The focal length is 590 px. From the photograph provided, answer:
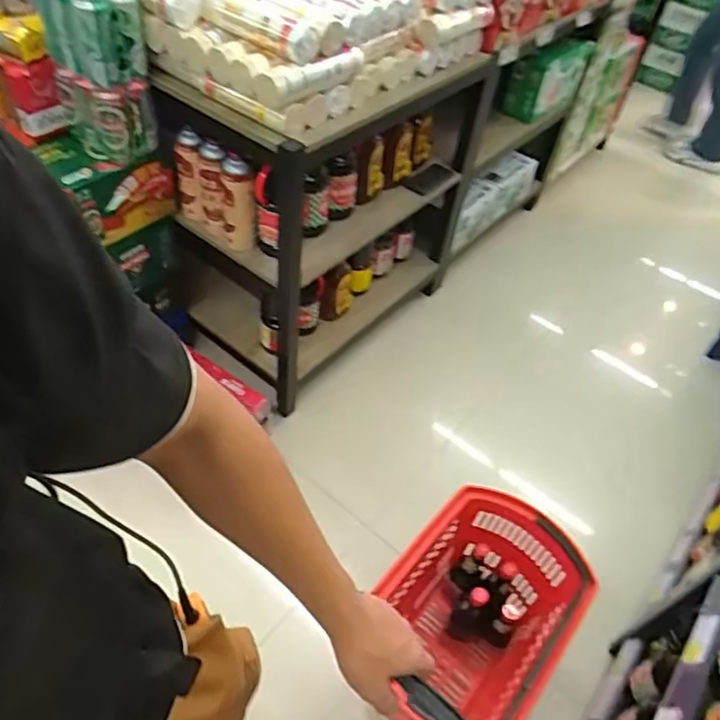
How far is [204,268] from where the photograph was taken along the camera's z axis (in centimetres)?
172.0

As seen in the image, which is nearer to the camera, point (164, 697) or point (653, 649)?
point (164, 697)

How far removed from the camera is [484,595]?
3.881 feet

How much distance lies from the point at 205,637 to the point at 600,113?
2.402 meters

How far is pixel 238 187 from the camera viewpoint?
50.63 inches

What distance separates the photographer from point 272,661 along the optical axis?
1325 millimetres

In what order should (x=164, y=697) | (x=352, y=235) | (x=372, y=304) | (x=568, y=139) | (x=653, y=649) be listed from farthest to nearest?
(x=568, y=139) > (x=372, y=304) > (x=352, y=235) > (x=653, y=649) > (x=164, y=697)

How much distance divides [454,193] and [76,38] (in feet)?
3.584

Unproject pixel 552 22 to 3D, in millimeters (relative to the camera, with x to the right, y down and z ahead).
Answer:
(482, -848, 1497)

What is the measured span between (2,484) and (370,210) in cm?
142.7

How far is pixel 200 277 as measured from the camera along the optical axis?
5.608 feet

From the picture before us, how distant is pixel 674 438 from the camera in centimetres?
219.4

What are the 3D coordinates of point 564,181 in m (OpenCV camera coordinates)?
(0.929, -0.813, 2.717)

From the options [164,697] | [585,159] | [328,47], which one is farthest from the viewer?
[585,159]

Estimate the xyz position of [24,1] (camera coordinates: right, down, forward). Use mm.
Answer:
(-606, -648, 1063)

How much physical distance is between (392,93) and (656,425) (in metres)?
1.657

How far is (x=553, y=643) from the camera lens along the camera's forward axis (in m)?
1.056

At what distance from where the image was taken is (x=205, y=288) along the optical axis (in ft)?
5.512

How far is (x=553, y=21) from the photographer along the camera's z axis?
1.509 meters

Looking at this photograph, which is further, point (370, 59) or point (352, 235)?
point (352, 235)

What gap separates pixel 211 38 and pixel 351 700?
1.343 m

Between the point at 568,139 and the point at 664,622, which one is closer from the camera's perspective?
the point at 664,622

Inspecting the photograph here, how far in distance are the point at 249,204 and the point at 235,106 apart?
0.238m
